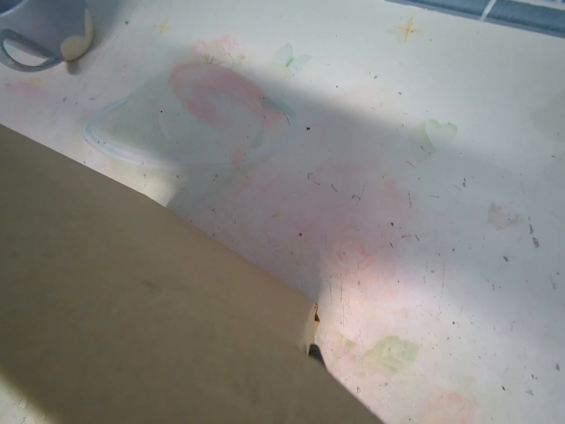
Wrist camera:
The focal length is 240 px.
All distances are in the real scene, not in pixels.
<question>What is the direct line distance between point (x=409, y=159) and point (x=415, y=21)? Reply in plain English.</question>
<answer>Measured in 3D, the distance from point (x=409, y=159) to point (x=415, y=21) is 17.9 centimeters.</answer>
<question>What is the direct line distance between point (x=466, y=274) and point (x=418, y=221)? Reply in plain English.</question>
<answer>Measured in 3D, the distance from point (x=466, y=274) to point (x=418, y=221) is 6.3 centimeters.</answer>
<question>What is the direct line distance between point (x=492, y=271) and point (x=61, y=74)? Reply in plain English.</question>
<answer>Measured in 3D, the distance from point (x=492, y=271) to point (x=61, y=74) is 58.6 centimeters.</answer>
